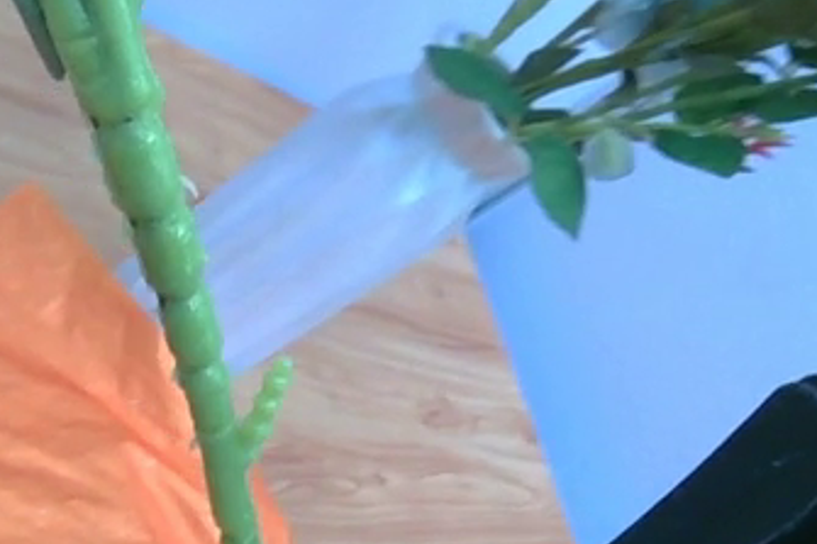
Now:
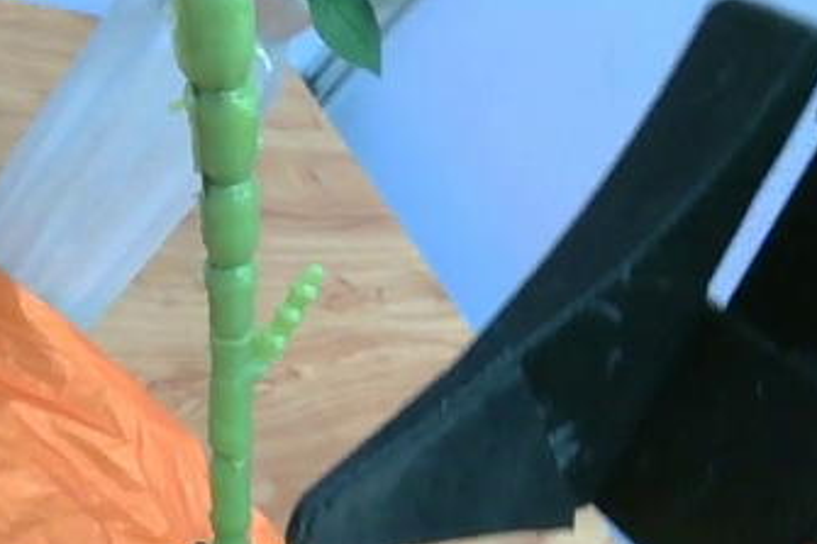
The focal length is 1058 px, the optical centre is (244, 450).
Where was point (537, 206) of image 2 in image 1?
[646, 377]
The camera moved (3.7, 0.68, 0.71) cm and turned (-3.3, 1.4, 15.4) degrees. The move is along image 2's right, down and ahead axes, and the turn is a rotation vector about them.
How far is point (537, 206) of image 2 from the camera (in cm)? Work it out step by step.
Match in image 1: (646, 377)
Lens distortion: small
Without the rotation = (646, 377) rotated by (3.3, -1.4, -15.4) degrees = (578, 216)
Disparity in x = 578 - 537 = 41 px
Pixels from centre = 578 - 244 = 334 px
Depth = (focal length * move right - pixels from centre * move ahead) / disparity = (1058 * 3.7 - 334 * 0.71) / 41 = (3914.6 - 237.14) / 41 = 3677.46 / 41 = 89.7 cm
